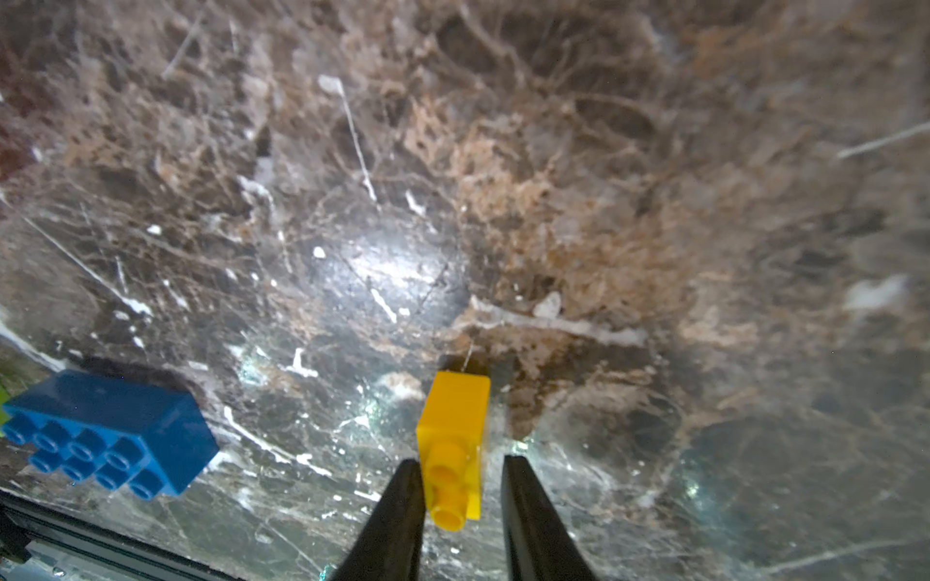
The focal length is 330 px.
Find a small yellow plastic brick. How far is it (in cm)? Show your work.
Position in the image: (450, 428)
Opposite edges: (419, 449), (480, 453)
Span in the image = √((480 − 419)² + (453 − 449)²) = 61 px
Actual span ≈ 1.5 cm
Depth = focal length × actual span ÷ span in the image = 330 × 1.5 ÷ 61 = 8.1 cm
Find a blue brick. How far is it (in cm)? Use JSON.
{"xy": [114, 430], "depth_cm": 11.2}
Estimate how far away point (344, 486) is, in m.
0.133
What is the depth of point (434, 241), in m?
0.077
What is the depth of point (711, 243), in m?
0.065
